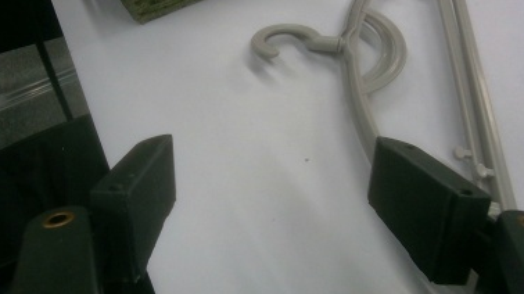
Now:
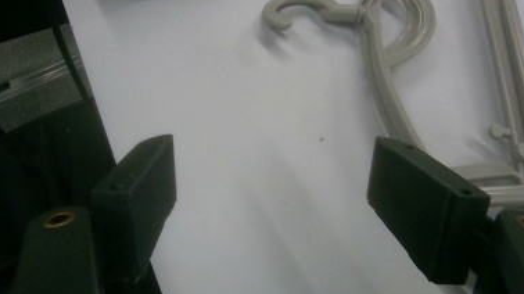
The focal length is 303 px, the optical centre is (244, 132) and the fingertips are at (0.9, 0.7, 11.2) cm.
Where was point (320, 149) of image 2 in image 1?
[306, 168]
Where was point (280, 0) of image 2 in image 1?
[268, 30]
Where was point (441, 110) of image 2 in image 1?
[412, 133]
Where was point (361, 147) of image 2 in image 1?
[342, 167]
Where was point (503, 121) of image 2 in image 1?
[465, 143]
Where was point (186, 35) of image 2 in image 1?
[180, 60]
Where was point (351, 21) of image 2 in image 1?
[332, 51]
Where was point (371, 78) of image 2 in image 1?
[350, 102]
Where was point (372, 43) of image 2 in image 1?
[350, 71]
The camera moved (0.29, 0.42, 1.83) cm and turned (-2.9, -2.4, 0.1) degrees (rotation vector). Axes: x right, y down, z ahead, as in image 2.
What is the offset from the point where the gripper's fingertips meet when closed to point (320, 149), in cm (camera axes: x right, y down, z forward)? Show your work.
Same point in image 1: (306, 168)
Lens distortion: small
With the camera's turn undone = (306, 168) rotated by (2.9, 2.4, -0.1) degrees = (319, 153)
Parallax in y = 153 - 149 = 4 px, too small to triangulate
Estimated depth: about 20.5 cm
Right of the camera = (x - centre x) * depth / focal length = (320 - 244) * 20.5 / 303 = 5.1 cm
Down from the camera = (y - centre y) * depth / focal length = (149 - 132) * 20.5 / 303 = 1.2 cm
Offset = (right, down, depth) - fingertips = (5.1, 1.2, 20.5) - (0.9, 0.7, 11.2) = (4.2, 0.5, 9.3) cm
Would closing now pinch that exact spot? no
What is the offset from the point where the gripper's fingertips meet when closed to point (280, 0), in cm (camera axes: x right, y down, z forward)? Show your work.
Same point in image 1: (268, 30)
Lens distortion: small
With the camera's turn undone = (268, 30) rotated by (2.9, 2.4, -0.1) degrees = (281, 12)
Parallax in y = 12 - 0 = 12 px
Pixels from centre = 12 - 132 = -120 px
Depth = (focal length * move down - pixels from centre * move ahead) / parallax = (303 * 0.42 - (-120) * 1.83) / 12 = (127.26 - (-219.6)) / 12 = 346.86 / 12 = 28.9 cm
Right of the camera = (x - centre x) * depth / focal length = (280 - 244) * 28.9 / 303 = 3.4 cm
Down from the camera = (y - centre y) * depth / focal length = (0 - 132) * 28.9 / 303 = -12.6 cm
Offset = (right, down, depth) - fingertips = (3.4, -12.6, 28.9) - (0.9, 0.7, 11.2) = (2.5, -13.3, 17.7) cm
Would closing now pinch that exact spot? no
